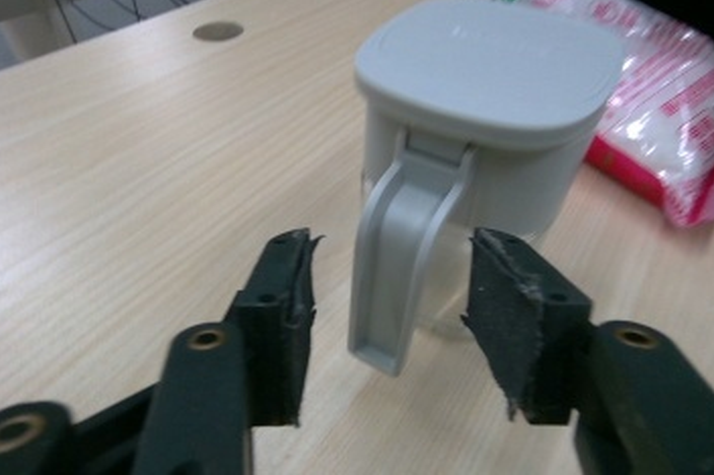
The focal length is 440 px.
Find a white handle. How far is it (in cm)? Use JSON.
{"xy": [418, 191], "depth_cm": 12.7}
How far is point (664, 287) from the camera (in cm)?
21.6
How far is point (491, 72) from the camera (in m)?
0.129
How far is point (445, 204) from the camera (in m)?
0.120
